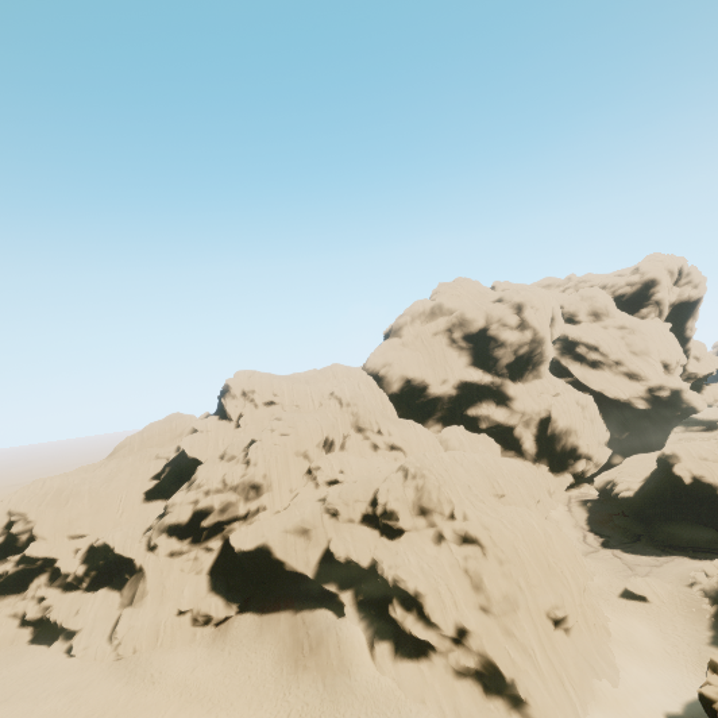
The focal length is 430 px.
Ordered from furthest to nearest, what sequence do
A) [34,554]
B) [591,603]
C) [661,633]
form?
[34,554] > [661,633] > [591,603]

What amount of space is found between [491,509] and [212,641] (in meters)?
28.5

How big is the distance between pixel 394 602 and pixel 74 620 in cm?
3499

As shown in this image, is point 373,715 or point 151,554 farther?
point 151,554

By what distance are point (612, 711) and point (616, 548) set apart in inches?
1220

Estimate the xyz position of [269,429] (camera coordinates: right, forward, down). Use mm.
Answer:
(-11611, 55985, 9640)

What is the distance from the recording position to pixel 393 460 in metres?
56.0

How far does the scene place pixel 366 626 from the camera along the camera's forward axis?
114 ft

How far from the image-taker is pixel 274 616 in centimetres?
4020

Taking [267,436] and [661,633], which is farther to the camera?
[267,436]

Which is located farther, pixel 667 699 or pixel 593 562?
pixel 593 562

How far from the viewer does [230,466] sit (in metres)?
53.1

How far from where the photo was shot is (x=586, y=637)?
31231 millimetres

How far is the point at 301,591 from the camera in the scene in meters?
42.1

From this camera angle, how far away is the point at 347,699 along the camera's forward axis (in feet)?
95.7

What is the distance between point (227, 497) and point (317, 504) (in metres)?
11.2

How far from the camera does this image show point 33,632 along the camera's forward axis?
156 feet

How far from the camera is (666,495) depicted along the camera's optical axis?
54923 mm

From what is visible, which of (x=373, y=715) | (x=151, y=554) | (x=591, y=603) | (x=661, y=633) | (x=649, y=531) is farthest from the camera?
(x=649, y=531)

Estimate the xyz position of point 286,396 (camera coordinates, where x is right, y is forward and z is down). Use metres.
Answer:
(-11.14, 66.84, 6.28)

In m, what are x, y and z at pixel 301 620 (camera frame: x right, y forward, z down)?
(-5.11, 38.31, 23.65)

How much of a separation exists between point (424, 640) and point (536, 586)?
928 cm

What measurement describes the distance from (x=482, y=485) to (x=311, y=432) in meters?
22.0
